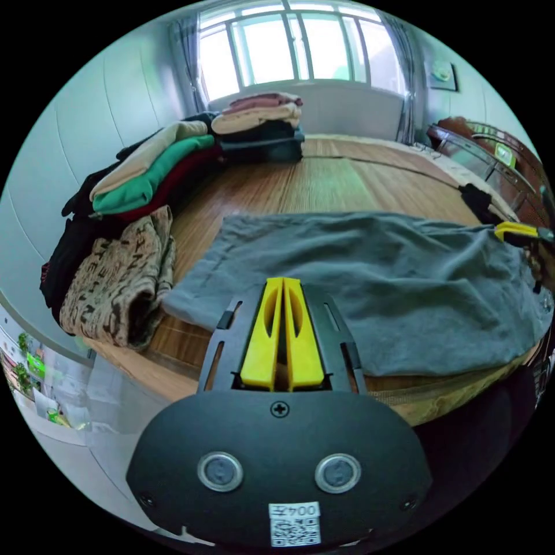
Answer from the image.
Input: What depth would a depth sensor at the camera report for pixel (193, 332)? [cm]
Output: 17.1
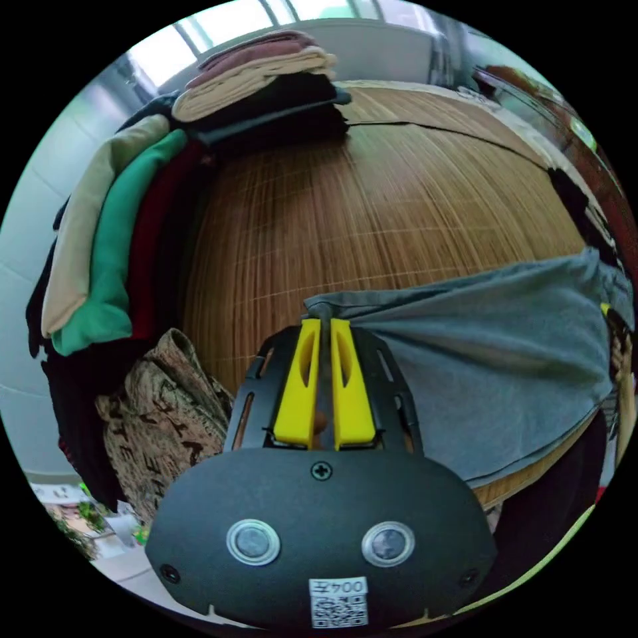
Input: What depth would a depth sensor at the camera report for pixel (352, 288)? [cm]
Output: 19.4
